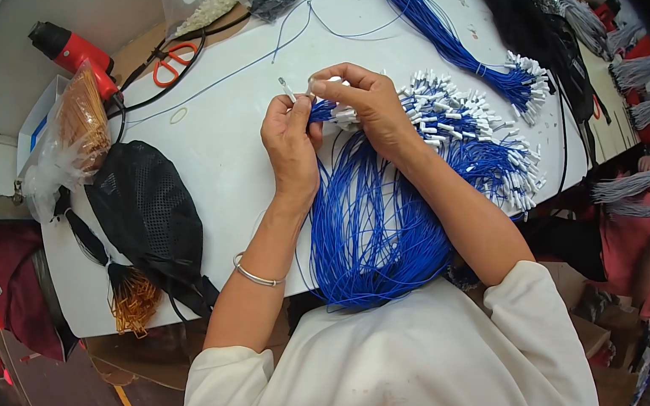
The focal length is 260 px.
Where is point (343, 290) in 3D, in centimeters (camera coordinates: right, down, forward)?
(2.5, 10.9, 31.5)

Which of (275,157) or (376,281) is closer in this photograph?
(275,157)

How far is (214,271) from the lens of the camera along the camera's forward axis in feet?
1.067

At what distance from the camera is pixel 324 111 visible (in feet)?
0.919

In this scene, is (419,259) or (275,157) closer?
(275,157)

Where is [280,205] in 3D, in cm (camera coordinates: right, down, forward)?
(-4.5, 0.3, 26.8)

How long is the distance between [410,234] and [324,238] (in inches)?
4.22

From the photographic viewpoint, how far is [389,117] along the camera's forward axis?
0.790ft

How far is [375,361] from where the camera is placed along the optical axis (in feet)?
0.663

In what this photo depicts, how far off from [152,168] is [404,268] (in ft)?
1.137

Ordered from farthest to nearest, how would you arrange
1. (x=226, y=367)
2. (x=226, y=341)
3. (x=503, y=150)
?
(x=503, y=150)
(x=226, y=341)
(x=226, y=367)

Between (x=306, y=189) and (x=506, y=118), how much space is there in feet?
1.043

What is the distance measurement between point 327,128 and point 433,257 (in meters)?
0.214

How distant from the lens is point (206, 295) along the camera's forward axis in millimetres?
319

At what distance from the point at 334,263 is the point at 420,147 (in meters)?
0.171

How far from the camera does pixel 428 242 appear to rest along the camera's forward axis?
30.5cm

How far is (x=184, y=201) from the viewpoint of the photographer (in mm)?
291

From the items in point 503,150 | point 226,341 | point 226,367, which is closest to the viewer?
point 226,367

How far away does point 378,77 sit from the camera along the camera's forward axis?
0.842ft

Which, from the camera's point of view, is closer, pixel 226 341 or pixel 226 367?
pixel 226 367

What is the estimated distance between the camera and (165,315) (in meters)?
0.328

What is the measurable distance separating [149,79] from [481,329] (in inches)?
23.76

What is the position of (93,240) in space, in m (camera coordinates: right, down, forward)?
(-0.400, 0.055, 0.316)
